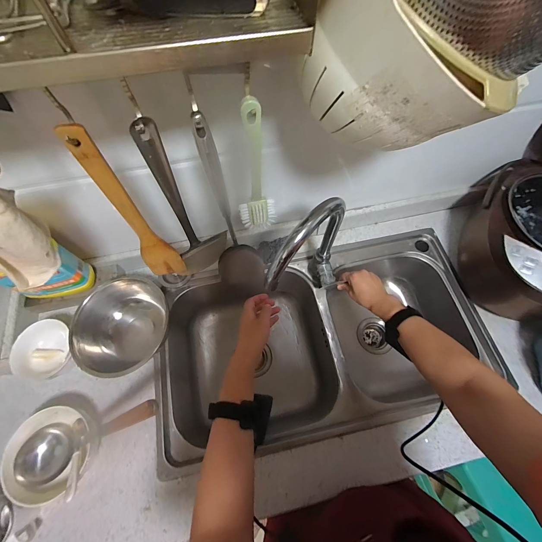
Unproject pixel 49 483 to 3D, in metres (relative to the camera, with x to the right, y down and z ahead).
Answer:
(-0.410, 0.394, 0.509)

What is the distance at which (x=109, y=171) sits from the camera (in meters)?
0.309

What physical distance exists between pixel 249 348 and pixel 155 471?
0.351 metres

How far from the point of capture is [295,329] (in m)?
0.835

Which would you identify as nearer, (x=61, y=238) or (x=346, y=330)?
(x=61, y=238)

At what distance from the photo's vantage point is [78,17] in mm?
233

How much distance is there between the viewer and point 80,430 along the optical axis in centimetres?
56.5

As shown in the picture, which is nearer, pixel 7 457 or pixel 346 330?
pixel 7 457

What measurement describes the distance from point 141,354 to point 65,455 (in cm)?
21.7

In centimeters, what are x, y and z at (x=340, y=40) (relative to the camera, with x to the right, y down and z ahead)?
(5.5, -18.3, 21.9)

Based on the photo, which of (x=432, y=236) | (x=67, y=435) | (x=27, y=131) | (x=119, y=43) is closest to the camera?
(x=119, y=43)

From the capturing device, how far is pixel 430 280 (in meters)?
0.755

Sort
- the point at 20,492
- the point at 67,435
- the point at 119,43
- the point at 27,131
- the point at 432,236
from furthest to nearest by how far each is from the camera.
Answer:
the point at 432,236 > the point at 67,435 > the point at 20,492 > the point at 27,131 > the point at 119,43

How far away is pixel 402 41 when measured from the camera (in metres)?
0.189

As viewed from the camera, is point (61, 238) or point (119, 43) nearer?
point (119, 43)

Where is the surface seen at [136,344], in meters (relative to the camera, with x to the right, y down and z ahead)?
(-0.315, 0.172, 0.642)

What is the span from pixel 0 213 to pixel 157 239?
17.7 centimetres

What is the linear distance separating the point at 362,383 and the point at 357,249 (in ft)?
1.273

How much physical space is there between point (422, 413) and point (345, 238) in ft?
1.452

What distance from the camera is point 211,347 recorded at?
799mm

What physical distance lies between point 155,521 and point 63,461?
0.696 ft

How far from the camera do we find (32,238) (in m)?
0.330

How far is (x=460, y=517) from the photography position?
3.389ft
